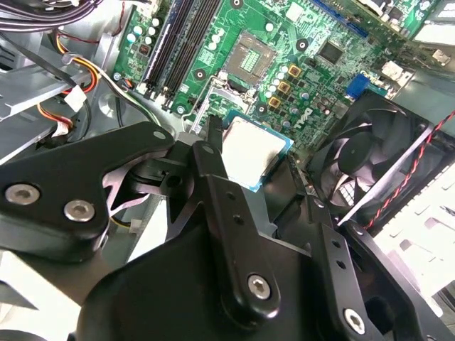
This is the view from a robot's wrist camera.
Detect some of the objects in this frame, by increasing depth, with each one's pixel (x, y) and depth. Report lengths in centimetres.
black cooling fan: [366, 150]; 21.3 cm
orange yellow cable: [55, 117]; 24.2 cm
orange yellow cable: [62, 49]; 24.9 cm
black RAM slot: [207, 9]; 25.9 cm
black RAM slot: [168, 45]; 27.0 cm
metal CPU socket: [249, 59]; 28.1 cm
green motherboard: [296, 61]; 28.3 cm

